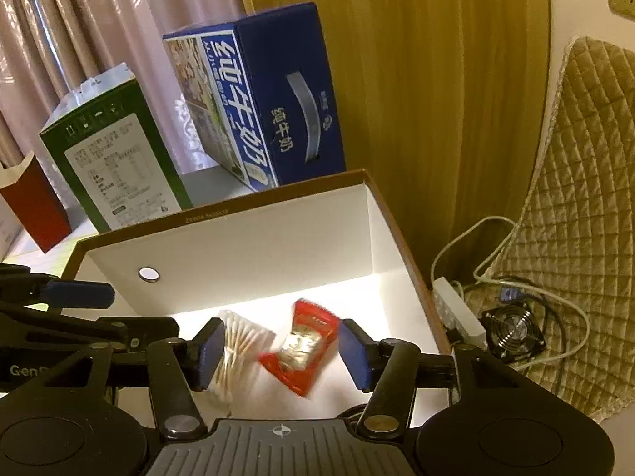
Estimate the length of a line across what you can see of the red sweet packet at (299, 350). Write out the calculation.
Physical size ≈ 6.6 cm
Opposite edges: (280, 380), (326, 310)
Size in pixels = √((326 − 280)² + (380 − 310)²) = 84 px
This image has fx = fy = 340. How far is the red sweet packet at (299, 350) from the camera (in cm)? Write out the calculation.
Depth = focal length × physical size / size in pixels = 340 × 6.6 / 84 = 26.7 cm
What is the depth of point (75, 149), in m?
0.316
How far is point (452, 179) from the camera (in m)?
0.570
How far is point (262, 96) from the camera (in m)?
0.290
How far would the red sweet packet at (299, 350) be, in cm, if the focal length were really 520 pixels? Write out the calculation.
Depth = focal length × physical size / size in pixels = 520 × 6.6 / 84 = 40.9 cm
